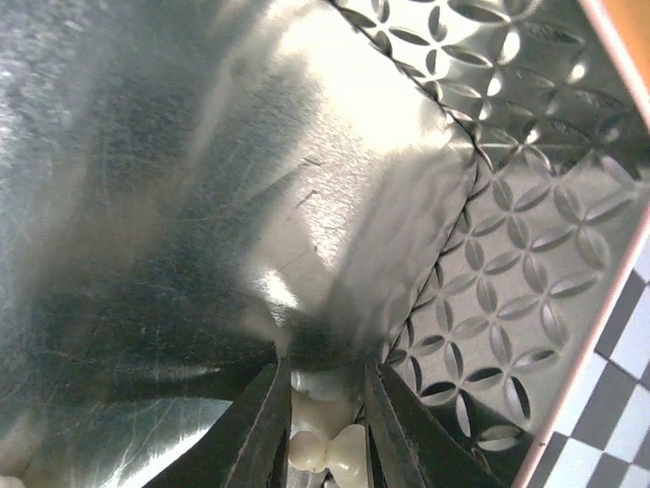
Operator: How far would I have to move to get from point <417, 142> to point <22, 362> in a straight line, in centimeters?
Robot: Somewhere around 9.4 centimeters.
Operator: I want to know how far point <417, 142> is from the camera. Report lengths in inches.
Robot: Estimated at 3.9 inches.
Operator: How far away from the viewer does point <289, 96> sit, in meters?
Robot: It's 0.083 meters away.
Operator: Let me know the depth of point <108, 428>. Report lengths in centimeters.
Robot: The camera is 8.0 centimeters from point <108, 428>.
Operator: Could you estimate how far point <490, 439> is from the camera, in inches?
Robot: 2.7 inches.
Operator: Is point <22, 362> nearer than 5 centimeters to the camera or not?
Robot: nope
